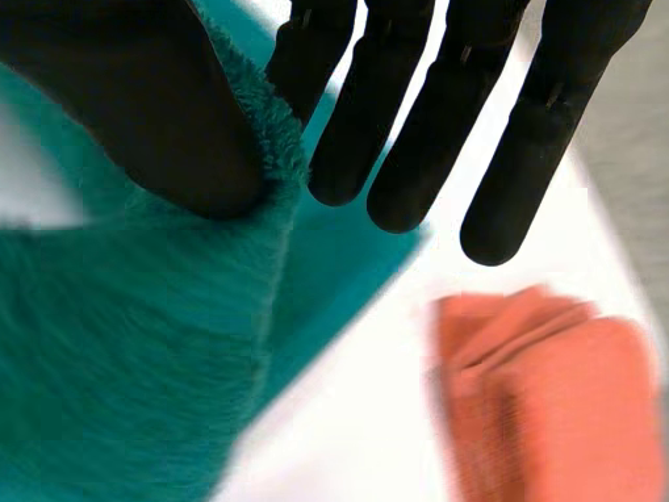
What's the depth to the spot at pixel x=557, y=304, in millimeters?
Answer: The spot at pixel x=557, y=304 lies at roughly 413 millimeters from the camera.
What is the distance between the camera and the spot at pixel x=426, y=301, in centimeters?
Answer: The spot at pixel x=426, y=301 has a depth from the camera of 34.6 centimeters.
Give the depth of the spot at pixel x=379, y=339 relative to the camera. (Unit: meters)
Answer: The z-distance from the camera to the spot at pixel x=379, y=339 is 0.308 meters.
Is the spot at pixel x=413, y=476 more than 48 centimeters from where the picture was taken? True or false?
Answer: false
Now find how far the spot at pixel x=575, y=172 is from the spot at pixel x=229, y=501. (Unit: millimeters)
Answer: The vector from the spot at pixel x=229, y=501 to the spot at pixel x=575, y=172 has a length of 520 millimeters.
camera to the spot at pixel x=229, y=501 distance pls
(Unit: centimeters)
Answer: In this image, the depth of the spot at pixel x=229, y=501 is roughly 23.5 centimeters.
